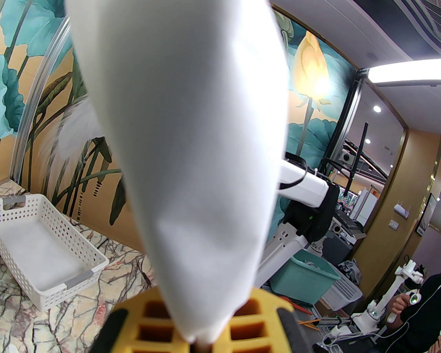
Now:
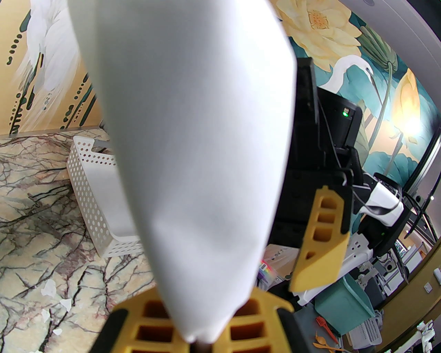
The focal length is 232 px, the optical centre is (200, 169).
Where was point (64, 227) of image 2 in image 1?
[3, 293]
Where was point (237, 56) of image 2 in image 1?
moved
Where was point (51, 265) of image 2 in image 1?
[6, 331]
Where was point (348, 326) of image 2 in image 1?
[316, 295]
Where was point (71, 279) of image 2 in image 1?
[26, 338]
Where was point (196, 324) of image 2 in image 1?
moved
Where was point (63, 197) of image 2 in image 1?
out of view
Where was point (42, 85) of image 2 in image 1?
out of view
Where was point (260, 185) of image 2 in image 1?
moved
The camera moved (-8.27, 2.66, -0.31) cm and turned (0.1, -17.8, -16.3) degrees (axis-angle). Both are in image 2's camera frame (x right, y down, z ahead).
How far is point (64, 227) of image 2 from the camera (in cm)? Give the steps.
In image 1: (3, 293)
Lens distortion: too large to triangulate
Depth ≈ 37.1 cm
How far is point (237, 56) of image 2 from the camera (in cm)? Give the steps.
In image 1: it moved, so can't triangulate
Depth ≈ 3.6 cm
